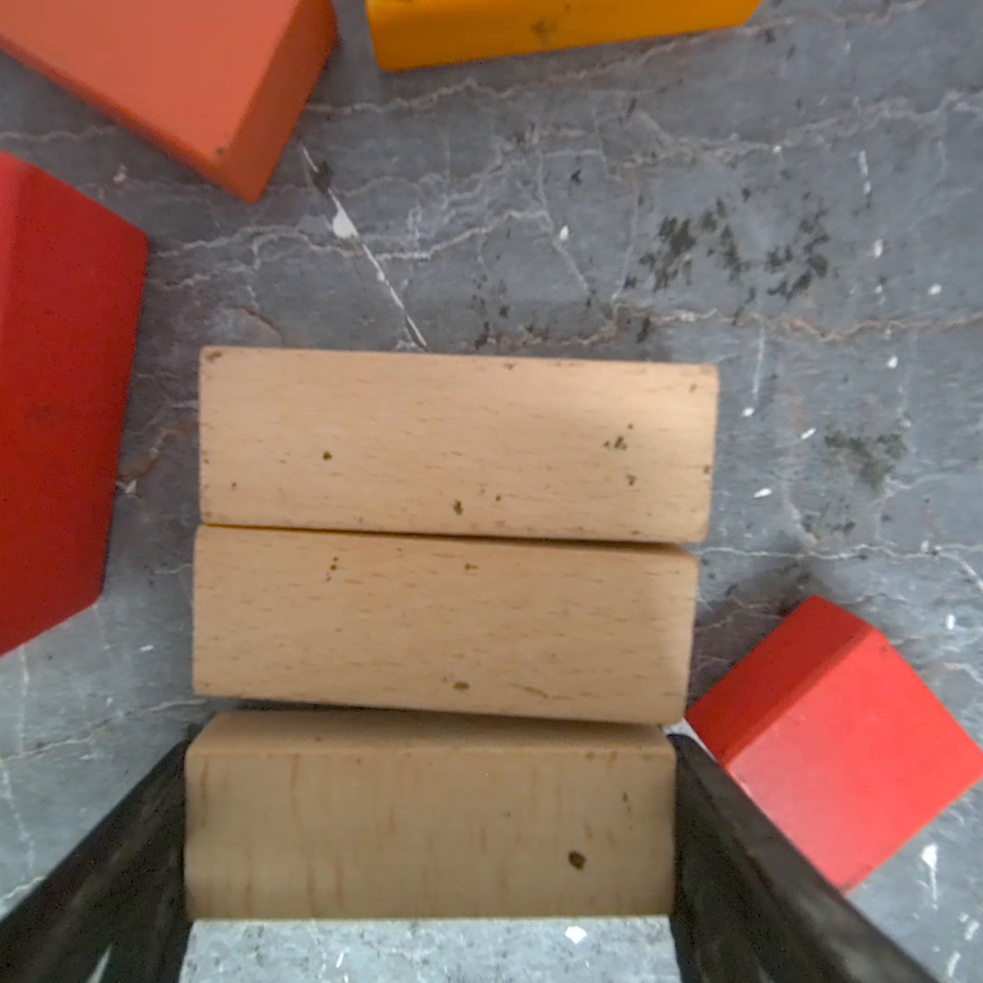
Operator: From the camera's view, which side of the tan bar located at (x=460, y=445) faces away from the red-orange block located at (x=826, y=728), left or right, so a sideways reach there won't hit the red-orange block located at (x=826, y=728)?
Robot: left
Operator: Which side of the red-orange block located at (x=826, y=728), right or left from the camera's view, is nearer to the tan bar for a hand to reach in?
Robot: left
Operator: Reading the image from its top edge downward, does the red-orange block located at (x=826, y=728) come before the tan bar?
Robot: no
